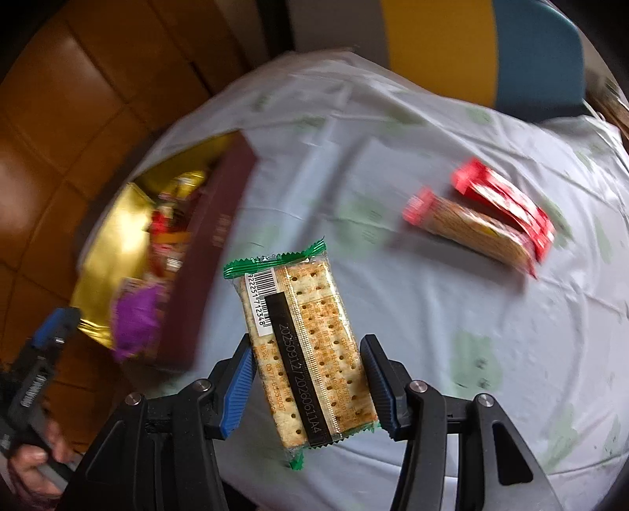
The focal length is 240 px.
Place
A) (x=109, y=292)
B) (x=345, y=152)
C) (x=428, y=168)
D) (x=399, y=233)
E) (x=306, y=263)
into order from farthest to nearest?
(x=109, y=292) > (x=345, y=152) > (x=428, y=168) > (x=399, y=233) > (x=306, y=263)

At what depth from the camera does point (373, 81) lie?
298 millimetres

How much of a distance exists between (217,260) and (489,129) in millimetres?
369

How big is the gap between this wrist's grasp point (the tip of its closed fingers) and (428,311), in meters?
0.086

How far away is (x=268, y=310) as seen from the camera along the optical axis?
10.9cm

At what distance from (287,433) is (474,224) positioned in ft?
0.572

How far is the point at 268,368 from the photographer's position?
0.322 ft

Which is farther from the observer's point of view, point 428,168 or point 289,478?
point 428,168

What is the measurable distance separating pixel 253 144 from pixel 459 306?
32.1 centimetres

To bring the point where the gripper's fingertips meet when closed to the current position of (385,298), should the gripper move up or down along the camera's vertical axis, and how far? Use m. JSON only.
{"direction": "up", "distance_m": 0.020}

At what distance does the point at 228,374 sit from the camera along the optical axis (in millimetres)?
83

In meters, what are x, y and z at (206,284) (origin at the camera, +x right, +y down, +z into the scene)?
(-0.091, 0.009, 0.202)

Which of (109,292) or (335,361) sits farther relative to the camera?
(109,292)

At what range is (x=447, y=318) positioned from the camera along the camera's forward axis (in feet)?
0.477

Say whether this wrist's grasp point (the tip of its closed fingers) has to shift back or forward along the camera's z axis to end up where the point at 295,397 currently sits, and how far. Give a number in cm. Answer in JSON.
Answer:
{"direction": "back", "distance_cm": 3.6}

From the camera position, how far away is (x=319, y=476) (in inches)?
4.71

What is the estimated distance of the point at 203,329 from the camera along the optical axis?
195 mm

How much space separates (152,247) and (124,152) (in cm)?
84.0

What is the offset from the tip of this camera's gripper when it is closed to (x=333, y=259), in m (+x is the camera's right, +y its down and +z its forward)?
(0.018, -0.048, 0.058)

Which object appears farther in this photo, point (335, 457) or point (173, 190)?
point (173, 190)

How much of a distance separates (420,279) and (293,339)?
0.108m

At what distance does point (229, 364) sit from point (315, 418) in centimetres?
4.2

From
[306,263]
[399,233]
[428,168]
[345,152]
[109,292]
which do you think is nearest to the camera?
[306,263]

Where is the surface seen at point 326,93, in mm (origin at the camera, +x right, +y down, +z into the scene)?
(30, -303, 320)

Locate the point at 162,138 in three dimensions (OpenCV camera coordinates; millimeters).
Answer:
(-408, -380, 507)

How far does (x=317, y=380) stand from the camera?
9.7cm

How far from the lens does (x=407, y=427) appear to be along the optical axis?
6.1 centimetres
